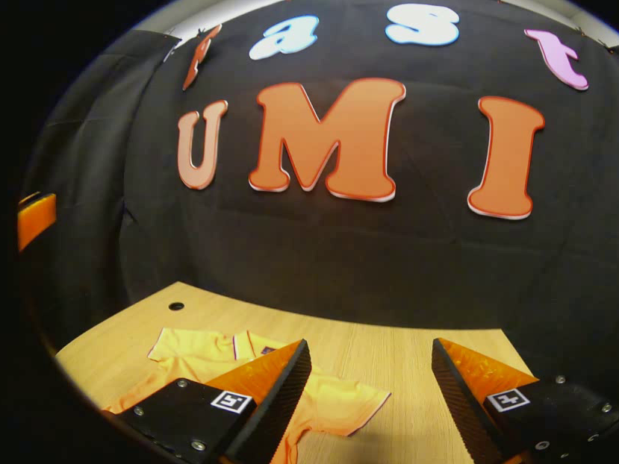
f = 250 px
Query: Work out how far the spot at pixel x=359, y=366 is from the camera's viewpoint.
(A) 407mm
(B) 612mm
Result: (A) 407mm
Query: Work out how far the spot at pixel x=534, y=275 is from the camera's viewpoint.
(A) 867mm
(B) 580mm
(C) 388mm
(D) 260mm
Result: (C) 388mm
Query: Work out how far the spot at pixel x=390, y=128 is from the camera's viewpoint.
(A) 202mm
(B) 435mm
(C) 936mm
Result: (B) 435mm
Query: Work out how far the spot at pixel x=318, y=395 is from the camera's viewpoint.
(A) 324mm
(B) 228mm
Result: (A) 324mm
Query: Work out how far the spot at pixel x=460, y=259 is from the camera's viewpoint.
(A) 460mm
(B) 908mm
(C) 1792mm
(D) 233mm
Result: (A) 460mm
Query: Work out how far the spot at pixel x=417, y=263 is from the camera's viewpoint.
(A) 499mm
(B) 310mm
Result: (A) 499mm
